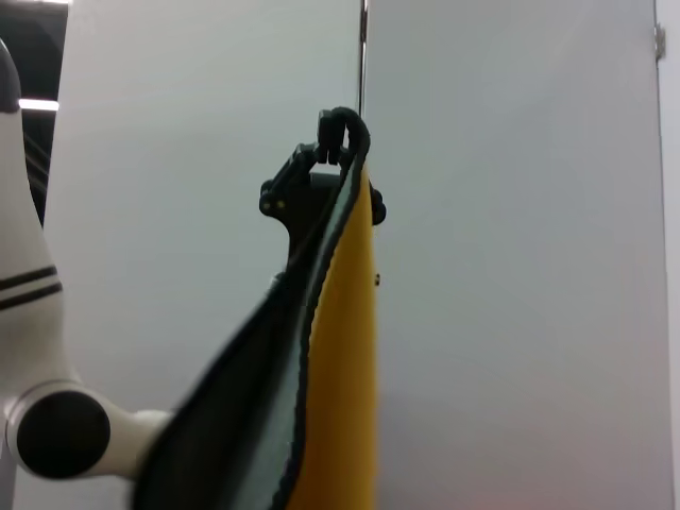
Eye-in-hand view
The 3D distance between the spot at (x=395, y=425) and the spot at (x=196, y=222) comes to 345 mm.
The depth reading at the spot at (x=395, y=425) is 749 mm.
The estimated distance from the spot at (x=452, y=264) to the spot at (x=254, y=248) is 243 mm.
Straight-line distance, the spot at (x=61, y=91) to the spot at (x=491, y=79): 557 mm.
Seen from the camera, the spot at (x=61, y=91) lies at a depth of 844 mm.
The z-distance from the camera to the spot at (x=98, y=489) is 752 mm.
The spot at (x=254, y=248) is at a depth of 791 mm.
